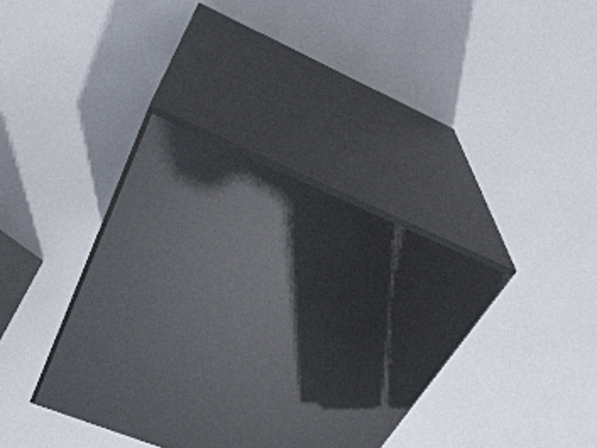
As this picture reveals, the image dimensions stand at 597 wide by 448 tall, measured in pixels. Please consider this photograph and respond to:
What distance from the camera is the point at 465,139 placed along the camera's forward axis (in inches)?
5.52

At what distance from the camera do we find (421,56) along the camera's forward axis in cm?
13.3

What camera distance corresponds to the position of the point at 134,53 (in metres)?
0.133

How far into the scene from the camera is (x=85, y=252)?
152 millimetres

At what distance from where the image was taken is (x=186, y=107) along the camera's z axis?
0.090 metres

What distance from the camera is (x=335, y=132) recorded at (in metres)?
0.107

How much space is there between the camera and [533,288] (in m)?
0.156

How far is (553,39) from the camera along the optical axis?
0.431 ft

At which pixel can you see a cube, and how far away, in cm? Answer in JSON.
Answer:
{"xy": [274, 267], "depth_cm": 9.5}
